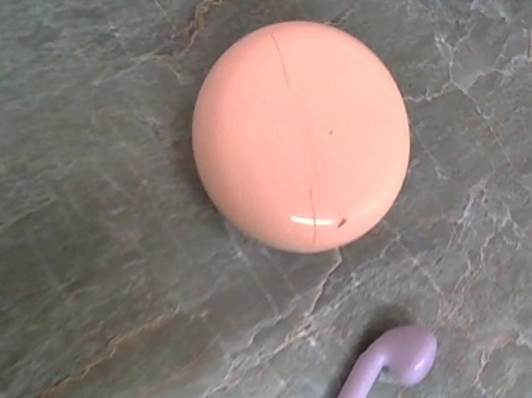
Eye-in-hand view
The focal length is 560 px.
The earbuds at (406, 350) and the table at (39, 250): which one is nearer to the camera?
The table
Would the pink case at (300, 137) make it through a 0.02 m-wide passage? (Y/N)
N
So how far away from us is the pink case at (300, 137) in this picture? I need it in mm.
112 mm
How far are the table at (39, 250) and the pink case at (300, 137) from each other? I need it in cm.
5.7 cm
